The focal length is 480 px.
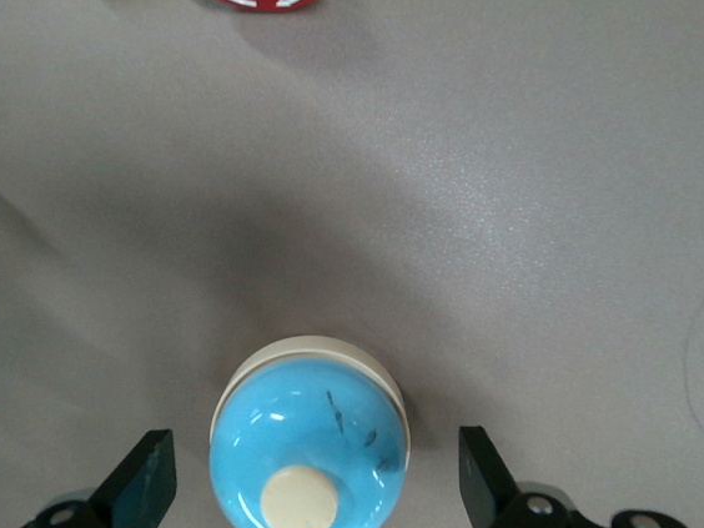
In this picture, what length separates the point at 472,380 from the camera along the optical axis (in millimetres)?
162

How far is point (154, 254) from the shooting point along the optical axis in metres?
0.155

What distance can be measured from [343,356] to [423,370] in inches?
1.17

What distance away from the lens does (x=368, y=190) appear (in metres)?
0.153

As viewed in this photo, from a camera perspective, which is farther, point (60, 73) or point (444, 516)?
point (444, 516)

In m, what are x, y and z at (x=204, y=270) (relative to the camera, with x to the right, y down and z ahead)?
(-0.048, 0.002, 0.156)

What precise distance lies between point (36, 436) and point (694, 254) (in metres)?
0.228

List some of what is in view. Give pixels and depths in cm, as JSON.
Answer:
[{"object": "glossy domed blue bell", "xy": [310, 452], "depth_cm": 12.6}]

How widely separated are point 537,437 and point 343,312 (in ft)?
0.260

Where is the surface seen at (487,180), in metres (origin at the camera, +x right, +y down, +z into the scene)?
(0.043, -0.026, 0.153)

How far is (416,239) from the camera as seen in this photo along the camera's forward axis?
15.5 centimetres

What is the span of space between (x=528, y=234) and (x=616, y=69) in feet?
0.187

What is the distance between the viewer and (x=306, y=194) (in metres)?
0.153

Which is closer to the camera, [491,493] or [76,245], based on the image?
[491,493]

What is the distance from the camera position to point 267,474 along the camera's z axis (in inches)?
4.96

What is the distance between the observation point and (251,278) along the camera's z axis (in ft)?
0.515

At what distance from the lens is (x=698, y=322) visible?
16.0 cm

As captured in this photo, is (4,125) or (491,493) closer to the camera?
(491,493)
